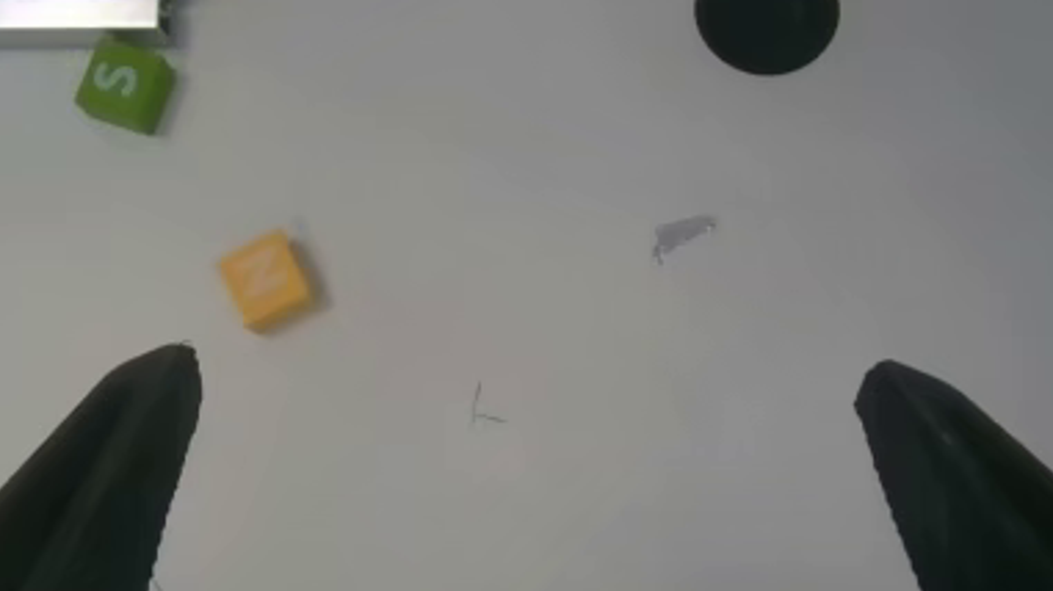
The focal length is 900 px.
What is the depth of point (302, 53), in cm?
37.5
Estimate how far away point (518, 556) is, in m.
0.348
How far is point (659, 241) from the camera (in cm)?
36.0
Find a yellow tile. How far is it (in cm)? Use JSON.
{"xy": [266, 280], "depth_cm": 35.0}
